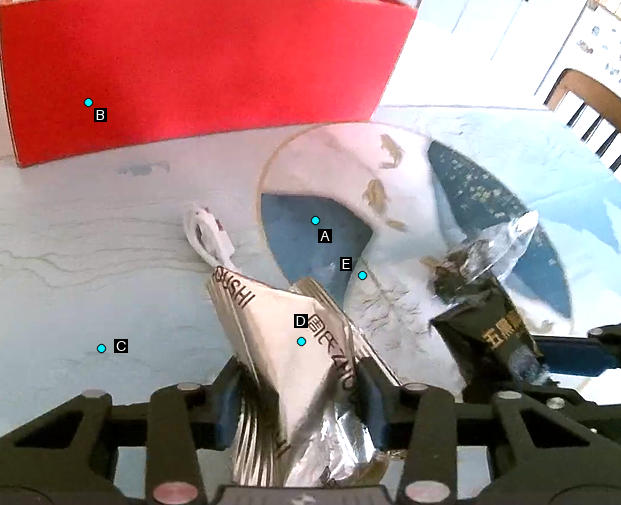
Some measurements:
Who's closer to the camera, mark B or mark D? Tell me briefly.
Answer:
Mark D, by the look of it.
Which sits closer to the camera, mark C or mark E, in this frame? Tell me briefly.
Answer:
Should be mark C.
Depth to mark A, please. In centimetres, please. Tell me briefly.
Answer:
Around 25.8 cm.
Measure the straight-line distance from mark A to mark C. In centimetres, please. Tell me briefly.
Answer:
Straight line: 14.3 cm.
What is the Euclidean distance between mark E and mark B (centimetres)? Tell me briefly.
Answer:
About 18.7 cm.
